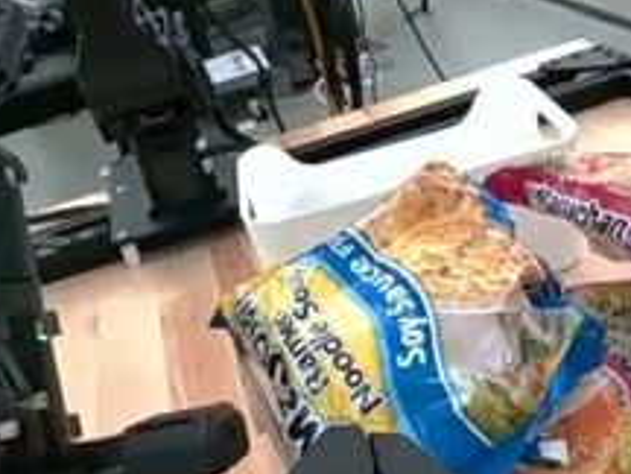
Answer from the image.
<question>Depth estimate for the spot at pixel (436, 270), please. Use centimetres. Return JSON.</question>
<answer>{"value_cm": 30.3}</answer>
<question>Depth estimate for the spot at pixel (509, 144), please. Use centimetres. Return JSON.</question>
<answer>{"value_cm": 63.4}</answer>
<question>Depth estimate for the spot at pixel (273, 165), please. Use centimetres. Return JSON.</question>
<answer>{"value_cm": 64.1}</answer>
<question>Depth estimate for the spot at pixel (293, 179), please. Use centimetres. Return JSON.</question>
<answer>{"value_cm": 64.6}</answer>
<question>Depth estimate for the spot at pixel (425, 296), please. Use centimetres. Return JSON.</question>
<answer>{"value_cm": 29.5}</answer>
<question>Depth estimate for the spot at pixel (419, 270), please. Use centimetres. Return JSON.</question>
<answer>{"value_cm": 30.5}</answer>
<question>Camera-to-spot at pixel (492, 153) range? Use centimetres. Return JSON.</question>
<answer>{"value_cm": 64.3}</answer>
